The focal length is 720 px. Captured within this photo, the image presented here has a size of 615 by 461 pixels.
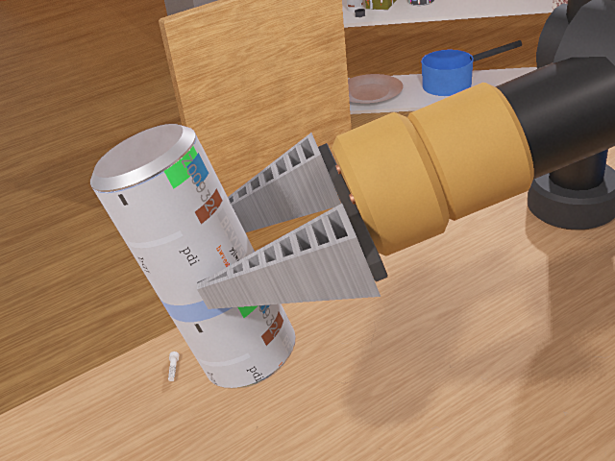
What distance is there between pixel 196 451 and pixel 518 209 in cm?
38.9

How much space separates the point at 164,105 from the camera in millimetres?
2658

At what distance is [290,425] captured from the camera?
0.53m

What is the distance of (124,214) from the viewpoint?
31.8cm

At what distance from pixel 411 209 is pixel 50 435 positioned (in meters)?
0.36

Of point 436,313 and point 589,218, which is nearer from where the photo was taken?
point 436,313

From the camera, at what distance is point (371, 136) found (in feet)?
1.10

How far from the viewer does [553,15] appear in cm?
60.7

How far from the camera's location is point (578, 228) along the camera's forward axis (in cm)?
67.1

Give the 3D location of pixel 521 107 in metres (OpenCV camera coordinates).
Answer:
(0.097, -0.056, 0.331)

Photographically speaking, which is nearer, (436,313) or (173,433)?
(173,433)

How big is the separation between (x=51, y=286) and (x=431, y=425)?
1.52m

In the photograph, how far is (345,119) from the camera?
6.701 feet

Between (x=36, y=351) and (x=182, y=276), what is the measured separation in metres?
1.45

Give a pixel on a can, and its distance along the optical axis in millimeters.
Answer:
(190, 249), 327 millimeters

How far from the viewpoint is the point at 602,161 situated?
0.66 meters

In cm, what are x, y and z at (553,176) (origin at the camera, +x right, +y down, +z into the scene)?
(22.7, -5.0, 67.7)

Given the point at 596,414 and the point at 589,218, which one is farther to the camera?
the point at 589,218
